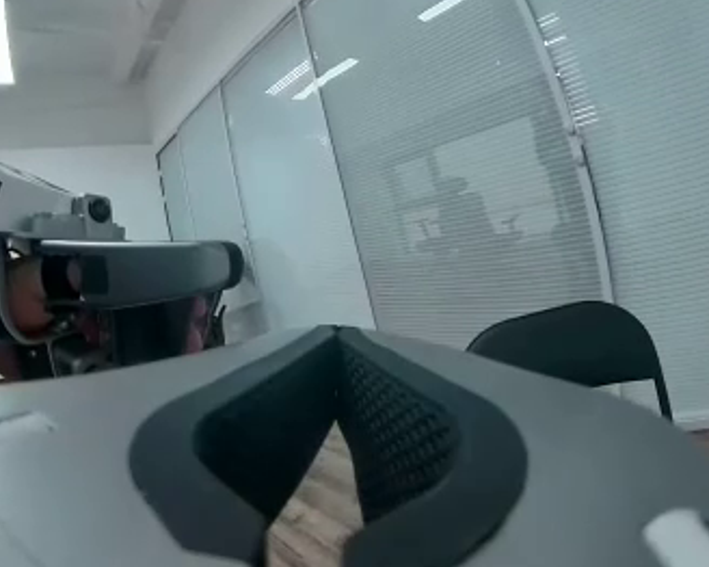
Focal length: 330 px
[request] how far is the point at [169, 48] from the backrest at [569, 340] in real life
I need it in m. Answer in a sentence.
[reply] The straight-line distance between the backrest at [569, 340] and the point at [169, 48] is 4.21 meters.
[request] Is the backrest at [569, 340] less than 1.6 meters out from the lens?
[reply] Yes.
[request] depth from camera for the point at [124, 20]
I need it in m. Answer in a sentence.
[reply] The estimated depth of the point at [124, 20] from the camera is 2.21 meters.
[request] The point at [210, 94]: how much farther than the point at [489, 338]? I need it in m. Answer in a sentence.
[reply] The distance from the camera to the point at [210, 94] minus the distance to the point at [489, 338] comes out to 1.60 meters.
[request] Distance, the point at [184, 42] to the point at [210, 94]? I need it in m. Answer in a sentence.
[reply] The point at [184, 42] and the point at [210, 94] sit about 0.87 meters from each other.
[request] What's the camera depth reading for the point at [169, 48]? I need it in m. Answer in a sentence.
[reply] The point at [169, 48] appears at a camera distance of 2.68 meters.
[request] which is nearer, the point at [396, 223] or the point at [184, 42]
Answer in a sentence.
[reply] Between the point at [396, 223] and the point at [184, 42], the one more in the foreground is the point at [396, 223].
[request] Depth to the point at [597, 360], please. I need it in m. Answer in a sentence.
[reply] The point at [597, 360] has a depth from the camera of 0.65 meters.
